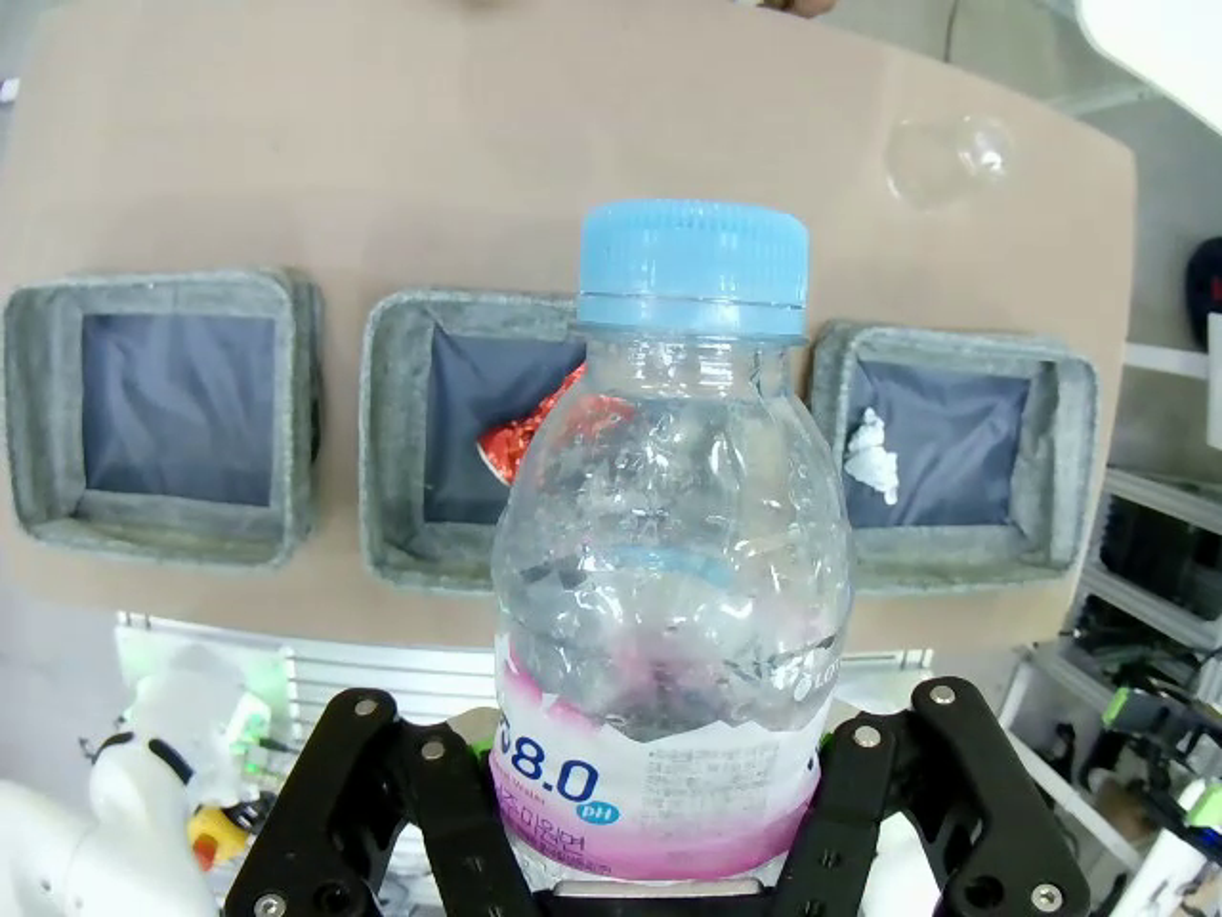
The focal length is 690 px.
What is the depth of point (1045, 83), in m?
1.422
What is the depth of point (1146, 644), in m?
1.737
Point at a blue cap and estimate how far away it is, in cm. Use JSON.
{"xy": [669, 266], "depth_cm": 8.7}
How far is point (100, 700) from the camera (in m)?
1.476
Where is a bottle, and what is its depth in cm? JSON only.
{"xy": [673, 545], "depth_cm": 8.8}
